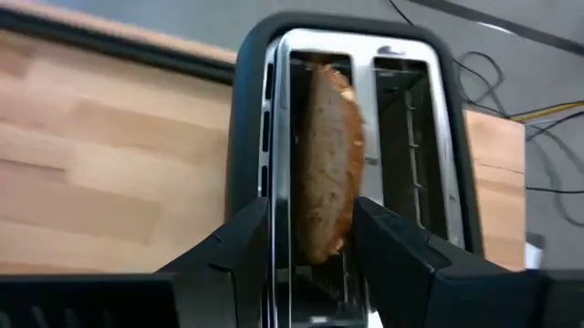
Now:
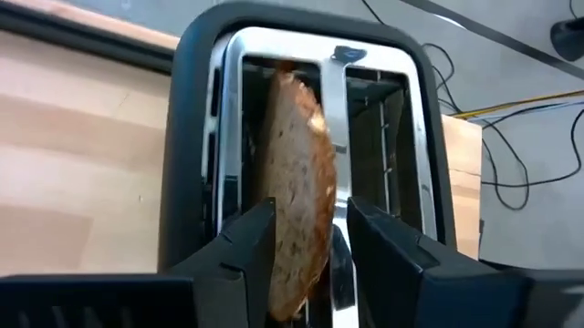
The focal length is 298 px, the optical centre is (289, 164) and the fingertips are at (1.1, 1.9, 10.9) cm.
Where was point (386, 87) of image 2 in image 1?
[410, 76]
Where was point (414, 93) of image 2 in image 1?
[435, 80]
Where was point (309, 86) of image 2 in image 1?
[344, 74]
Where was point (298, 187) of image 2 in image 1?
[335, 147]
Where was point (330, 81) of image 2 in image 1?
[361, 70]
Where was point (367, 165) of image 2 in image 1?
[395, 146]
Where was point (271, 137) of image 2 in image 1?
[313, 115]
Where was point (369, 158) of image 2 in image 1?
[397, 139]
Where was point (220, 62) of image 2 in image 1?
[272, 57]
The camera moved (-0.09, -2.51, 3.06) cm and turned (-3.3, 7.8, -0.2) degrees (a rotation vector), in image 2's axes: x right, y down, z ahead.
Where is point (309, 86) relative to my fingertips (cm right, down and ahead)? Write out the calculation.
In image 1: (344, 74)
Lens distortion: small
Without the rotation = (344, 74) rotated by (3.3, -7.8, 0.2) degrees = (304, 57)
Disparity in y = 57 - 86 = -29 px
Pixels from centre = 57 - 164 = -107 px
Depth = (focal length * move down - pixels from centre * move ahead) / disparity = (298 * (-2.51) - (-107) * 3.06) / (-29) = (-747.98 - (-327.42)) / (-29) = -420.56 / (-29) = 14.5 cm
Right of the camera = (x - centre x) * depth / focal length = (309 - 289) * 14.5 / 298 = 1.0 cm
Down from the camera = (y - centre y) * depth / focal length = (86 - 164) * 14.5 / 298 = -3.8 cm
From the fingertips = (right, down, depth) - fingertips = (1.0, -3.8, 14.5) - (1.1, 1.9, 10.9) = (-0.1, -5.7, 3.6) cm
Between the fingers? no
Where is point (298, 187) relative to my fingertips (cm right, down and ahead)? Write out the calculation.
In image 1: (335, 147)
Lens distortion: small
Without the rotation = (335, 147) rotated by (3.3, -7.8, 0.2) degrees = (294, 130)
Disparity in y = 130 - 187 = -57 px
Pixels from centre = 130 - 164 = -34 px
Depth = (focal length * move down - pixels from centre * move ahead) / disparity = (298 * (-2.51) - (-34) * 3.06) / (-57) = (-747.98 - (-104.04)) / (-57) = -643.94 / (-57) = 11.3 cm
Right of the camera = (x - centre x) * depth / focal length = (298 - 289) * 11.3 / 298 = 0.3 cm
Down from the camera = (y - centre y) * depth / focal length = (187 - 164) * 11.3 / 298 = 0.9 cm
From the fingertips = (right, down, depth) - fingertips = (0.3, 0.9, 11.3) - (1.1, 1.9, 10.9) = (-0.8, -1.0, 0.4) cm
Between the fingers? maybe
